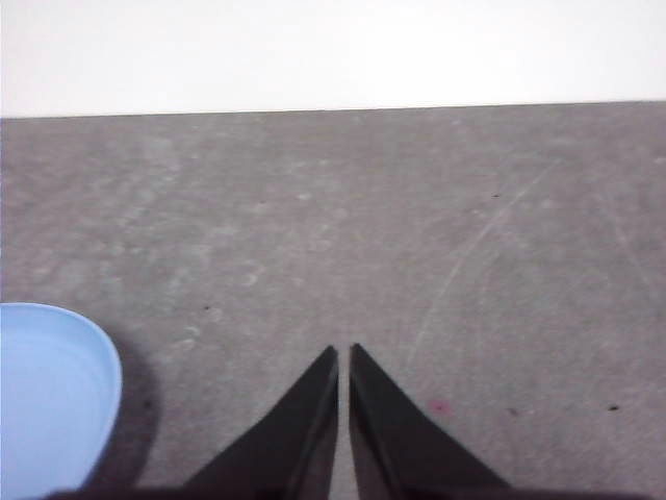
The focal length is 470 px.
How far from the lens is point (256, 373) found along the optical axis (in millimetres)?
275

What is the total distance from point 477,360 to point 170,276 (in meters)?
0.230

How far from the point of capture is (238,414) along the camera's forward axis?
252mm

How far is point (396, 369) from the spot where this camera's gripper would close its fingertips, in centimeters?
15.9

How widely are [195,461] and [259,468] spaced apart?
0.184 meters

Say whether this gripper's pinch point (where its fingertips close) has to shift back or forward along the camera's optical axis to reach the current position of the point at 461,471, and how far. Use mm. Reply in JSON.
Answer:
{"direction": "back", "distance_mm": 54}

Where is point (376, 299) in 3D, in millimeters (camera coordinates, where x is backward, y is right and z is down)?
(-328, 24, 36)

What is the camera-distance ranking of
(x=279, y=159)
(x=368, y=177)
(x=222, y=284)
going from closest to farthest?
(x=222, y=284) → (x=368, y=177) → (x=279, y=159)

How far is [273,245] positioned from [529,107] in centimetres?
47.2

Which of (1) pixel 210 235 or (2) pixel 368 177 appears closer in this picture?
(1) pixel 210 235

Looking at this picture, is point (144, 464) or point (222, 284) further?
point (222, 284)

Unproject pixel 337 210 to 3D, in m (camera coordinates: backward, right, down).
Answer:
(-0.437, -0.003, -0.035)

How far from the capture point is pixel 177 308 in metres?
0.326

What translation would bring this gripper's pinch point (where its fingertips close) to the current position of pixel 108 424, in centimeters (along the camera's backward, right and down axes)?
(-9.4, -10.8, 5.1)

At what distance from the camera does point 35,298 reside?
13.40 inches

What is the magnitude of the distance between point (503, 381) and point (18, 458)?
9.95 inches

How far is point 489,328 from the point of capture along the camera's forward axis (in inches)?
11.84

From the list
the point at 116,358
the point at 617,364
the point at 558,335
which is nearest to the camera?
the point at 116,358

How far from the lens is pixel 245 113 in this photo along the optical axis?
27.12 inches

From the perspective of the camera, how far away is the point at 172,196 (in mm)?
470

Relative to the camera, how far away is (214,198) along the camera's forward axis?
1.525 feet

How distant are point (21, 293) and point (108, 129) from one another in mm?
367

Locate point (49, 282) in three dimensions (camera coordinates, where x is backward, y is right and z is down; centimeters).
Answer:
(-35.6, -22.0, 2.6)

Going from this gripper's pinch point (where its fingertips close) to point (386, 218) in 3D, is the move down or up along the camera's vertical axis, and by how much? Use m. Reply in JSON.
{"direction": "up", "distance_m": 0.057}

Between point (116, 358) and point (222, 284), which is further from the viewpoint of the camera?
point (222, 284)

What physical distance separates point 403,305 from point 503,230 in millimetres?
135

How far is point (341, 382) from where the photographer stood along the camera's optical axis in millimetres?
267
